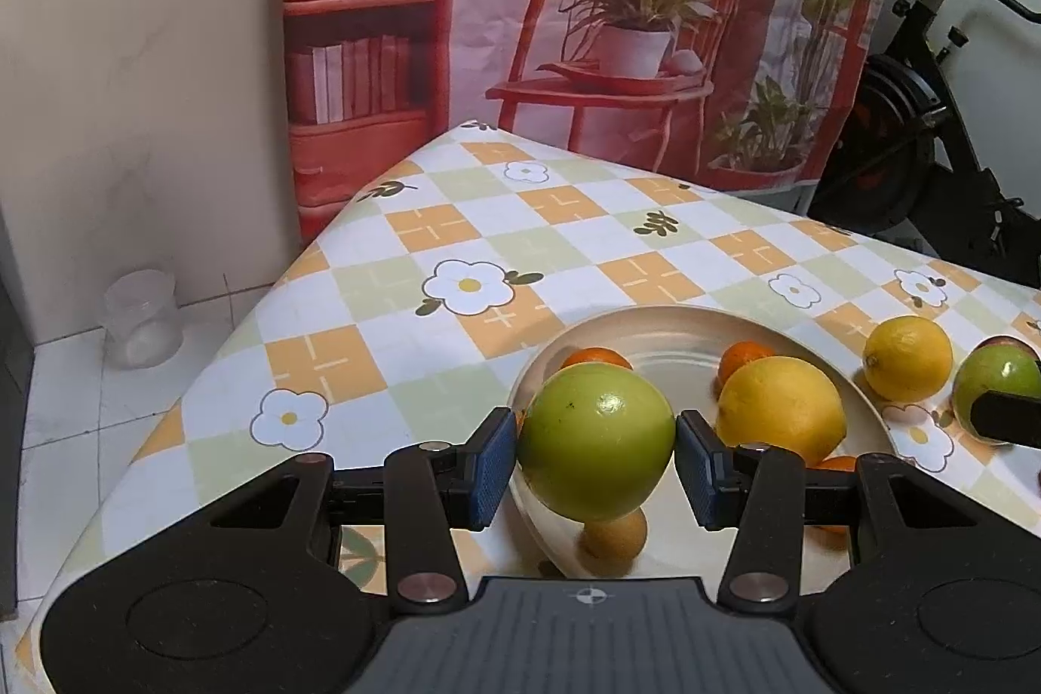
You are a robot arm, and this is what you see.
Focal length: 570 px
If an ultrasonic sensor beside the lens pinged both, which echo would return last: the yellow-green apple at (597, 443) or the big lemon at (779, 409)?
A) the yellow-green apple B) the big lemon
B
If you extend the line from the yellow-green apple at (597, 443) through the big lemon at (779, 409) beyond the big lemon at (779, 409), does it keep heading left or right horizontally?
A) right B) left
A
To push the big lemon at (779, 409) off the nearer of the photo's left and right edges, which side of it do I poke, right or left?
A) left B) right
A
